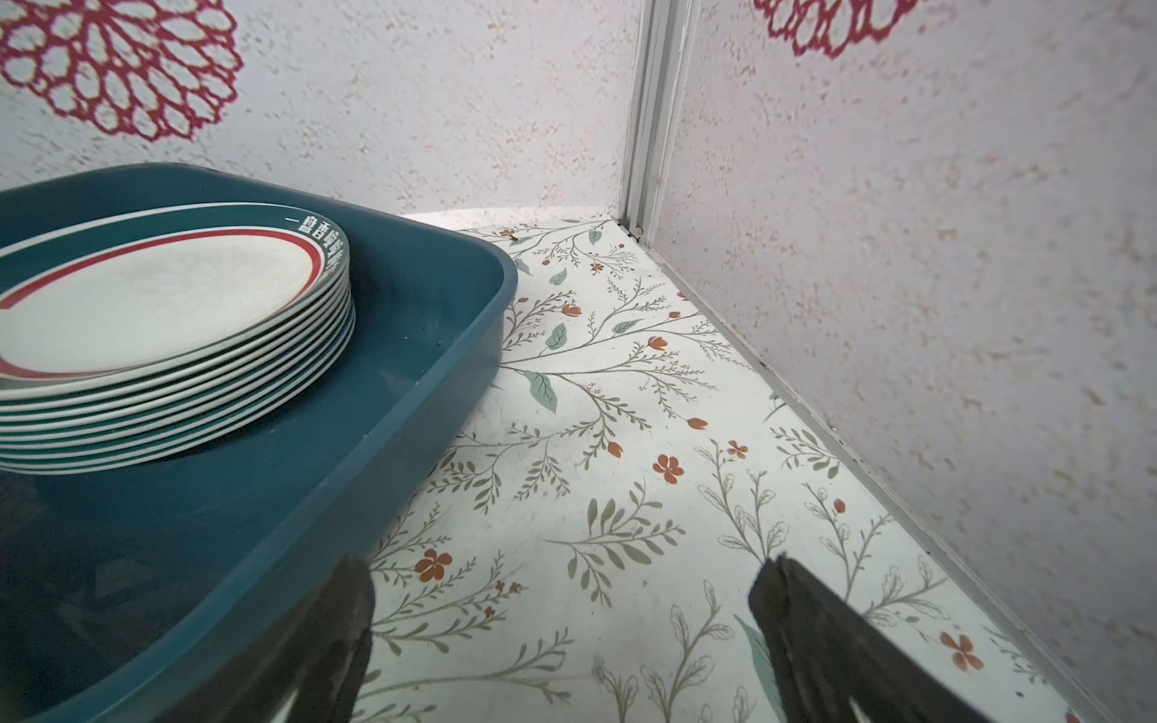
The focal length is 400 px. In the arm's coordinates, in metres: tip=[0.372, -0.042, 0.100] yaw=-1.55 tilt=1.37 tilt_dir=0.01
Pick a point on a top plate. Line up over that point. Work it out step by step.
Top plate: at (130, 294)
Going straight down, the gripper lands at: (563, 698)
Gap right in the picture ≈ -0.251 m
Gap up in the picture ≈ 0.161 m
Picture right, in the arm's axes = (cos(yaw), sin(yaw)) = (cos(-1.55), sin(-1.55)) = (0.021, -1.000)
Picture up, in the arm's axes = (-sin(yaw), cos(yaw)) = (1.000, 0.021)
Move = gap right × picture right + gap up × picture up = -0.251 × (0.021, -1.000) + 0.161 × (1.000, 0.021) = (0.156, 0.254) m
Target = tip + move = (0.372, -0.042) + (0.156, 0.254) = (0.528, 0.212) m
Distance to move = √(0.156² + 0.254²) = 0.298 m
Lined up before moving (within 0.02 m)? 0.298 ≥ 0.02, so no
